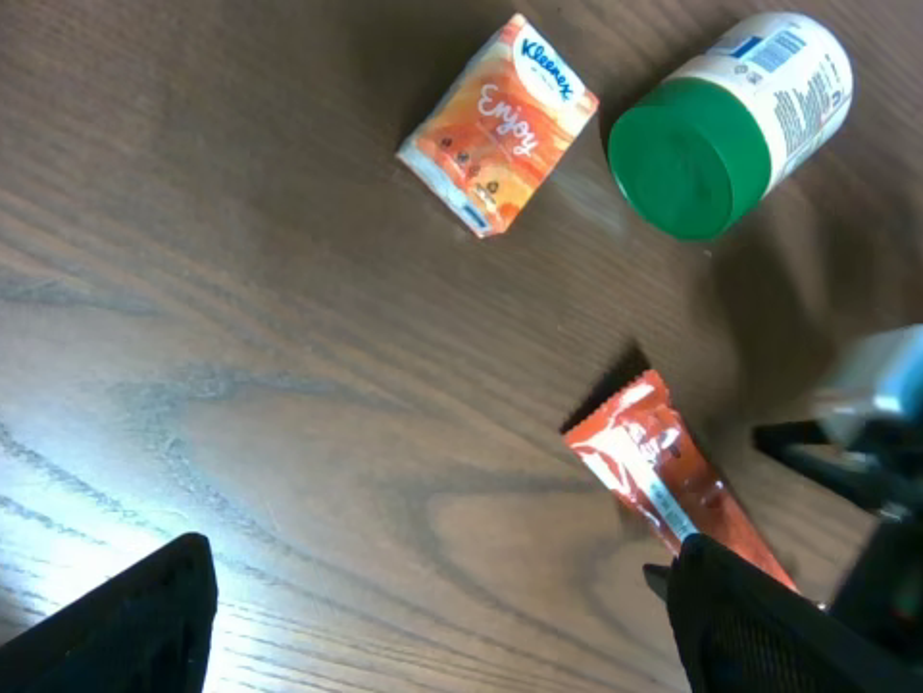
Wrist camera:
1. If I stand where the camera is, which way do I move my hand to go from the orange Kleenex tissue pack seen at (487, 145) to the green-lidded jar seen at (745, 112), left or right?
right
2. Does a rightward nudge carry the green-lidded jar seen at (745, 112) toward the centre or away from the centre of the image?
away from the centre
